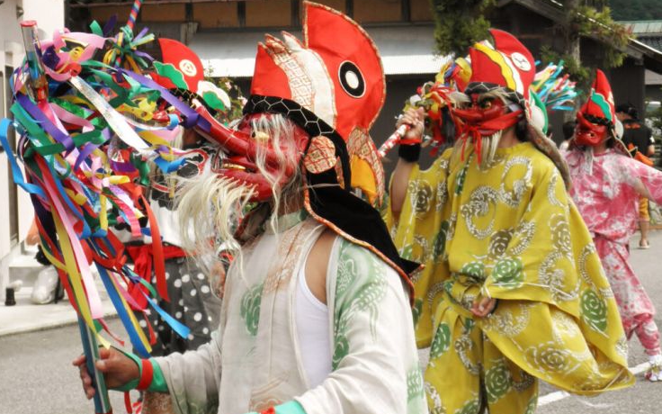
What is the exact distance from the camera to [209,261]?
2.82 meters

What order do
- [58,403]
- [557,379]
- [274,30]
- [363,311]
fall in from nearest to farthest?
[363,311] → [557,379] → [58,403] → [274,30]

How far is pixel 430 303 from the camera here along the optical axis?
5.10 metres

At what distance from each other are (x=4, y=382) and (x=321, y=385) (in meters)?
5.52

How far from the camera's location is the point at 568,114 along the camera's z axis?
1648 centimetres

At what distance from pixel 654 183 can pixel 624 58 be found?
14.2 meters

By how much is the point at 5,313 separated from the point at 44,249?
7.69m

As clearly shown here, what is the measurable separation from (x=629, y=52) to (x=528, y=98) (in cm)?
1551

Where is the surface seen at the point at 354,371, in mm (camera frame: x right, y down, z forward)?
(51, 350, 2213)

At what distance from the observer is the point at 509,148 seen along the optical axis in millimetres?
4866

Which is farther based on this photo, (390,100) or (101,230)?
(390,100)

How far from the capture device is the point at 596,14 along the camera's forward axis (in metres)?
16.0

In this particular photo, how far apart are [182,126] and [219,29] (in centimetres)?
1851

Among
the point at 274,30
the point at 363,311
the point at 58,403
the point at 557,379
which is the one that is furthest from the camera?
the point at 274,30

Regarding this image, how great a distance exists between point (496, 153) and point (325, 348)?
268cm

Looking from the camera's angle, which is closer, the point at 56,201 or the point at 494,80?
the point at 56,201

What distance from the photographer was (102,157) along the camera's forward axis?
2.47 metres

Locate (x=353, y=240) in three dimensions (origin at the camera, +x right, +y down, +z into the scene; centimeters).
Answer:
(5, 8, 242)

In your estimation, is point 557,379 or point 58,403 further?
point 58,403

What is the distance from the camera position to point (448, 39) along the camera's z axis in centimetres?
1597

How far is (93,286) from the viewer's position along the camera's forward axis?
2290 millimetres

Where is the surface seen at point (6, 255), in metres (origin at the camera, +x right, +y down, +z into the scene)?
(-3.32, 0.49, 10.60)

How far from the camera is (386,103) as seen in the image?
2067 cm
